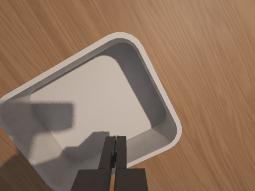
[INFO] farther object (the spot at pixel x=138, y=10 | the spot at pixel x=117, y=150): the spot at pixel x=138, y=10
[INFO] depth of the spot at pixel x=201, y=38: 15.8 cm
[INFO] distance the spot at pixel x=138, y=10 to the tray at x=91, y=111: 11.4 cm
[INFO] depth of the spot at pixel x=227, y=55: 16.2 cm
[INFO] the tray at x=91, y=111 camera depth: 17.4 cm
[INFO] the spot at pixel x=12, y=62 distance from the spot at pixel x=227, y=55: 22.2 cm
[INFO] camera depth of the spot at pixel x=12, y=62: 16.5 cm
